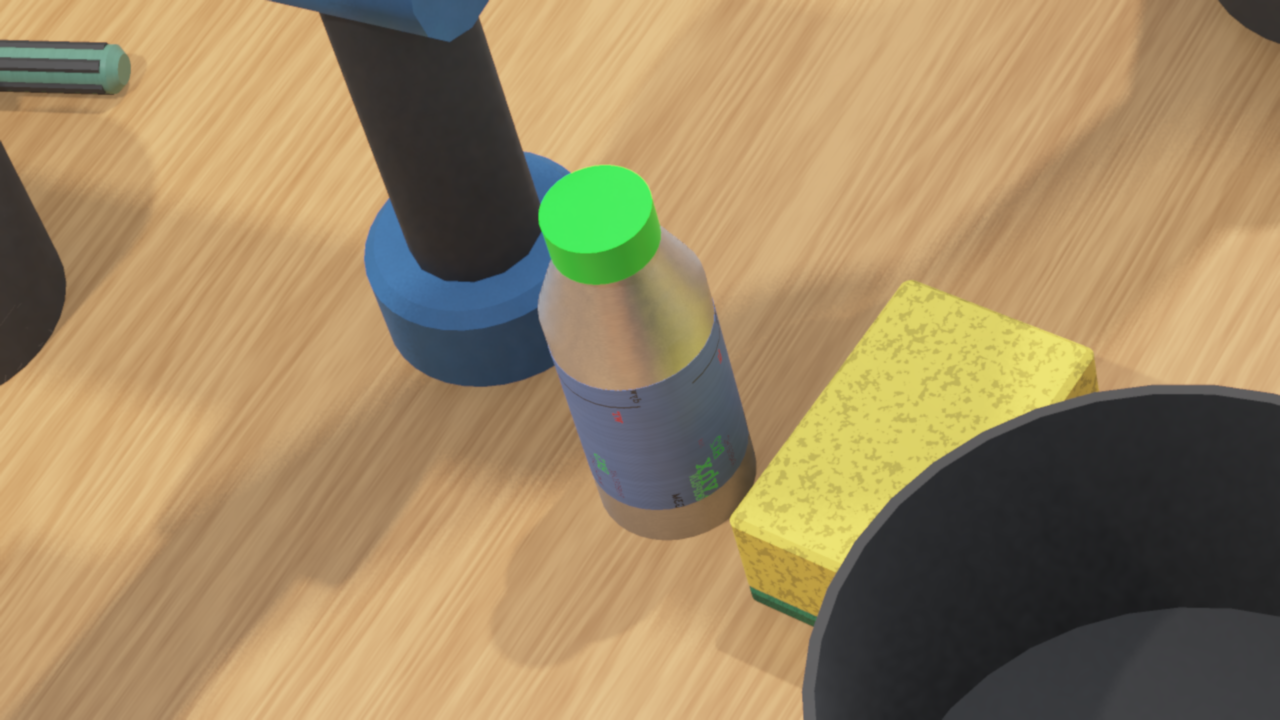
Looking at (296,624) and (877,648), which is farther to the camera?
(296,624)

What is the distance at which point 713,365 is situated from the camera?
2.964 feet

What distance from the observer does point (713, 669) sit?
915 millimetres

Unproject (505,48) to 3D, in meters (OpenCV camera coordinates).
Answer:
(-0.043, -0.100, 1.078)

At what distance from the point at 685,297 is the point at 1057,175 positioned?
0.550ft

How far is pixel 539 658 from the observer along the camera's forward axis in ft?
3.04

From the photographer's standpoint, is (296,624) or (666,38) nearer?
(296,624)

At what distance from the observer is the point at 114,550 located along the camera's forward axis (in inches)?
38.61

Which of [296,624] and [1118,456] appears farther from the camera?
[296,624]

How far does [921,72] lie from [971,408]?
16.7 centimetres

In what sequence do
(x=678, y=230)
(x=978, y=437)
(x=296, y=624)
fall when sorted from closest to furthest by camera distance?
(x=978, y=437), (x=296, y=624), (x=678, y=230)

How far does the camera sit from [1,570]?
98.4cm

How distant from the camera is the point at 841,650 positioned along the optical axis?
81.5 centimetres

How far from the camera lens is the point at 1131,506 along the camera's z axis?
0.86 meters

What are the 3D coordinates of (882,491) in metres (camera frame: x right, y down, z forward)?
(0.065, 0.035, 0.893)

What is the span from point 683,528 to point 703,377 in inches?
2.30

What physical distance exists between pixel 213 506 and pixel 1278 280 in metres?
0.32

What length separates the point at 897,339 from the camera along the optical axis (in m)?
0.92

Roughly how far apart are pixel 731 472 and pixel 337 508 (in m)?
0.12

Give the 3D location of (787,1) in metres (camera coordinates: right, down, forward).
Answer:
(0.047, -0.114, 1.067)

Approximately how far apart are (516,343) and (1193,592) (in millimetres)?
213

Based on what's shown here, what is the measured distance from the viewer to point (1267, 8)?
3.286 feet

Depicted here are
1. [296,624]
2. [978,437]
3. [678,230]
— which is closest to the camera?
[978,437]
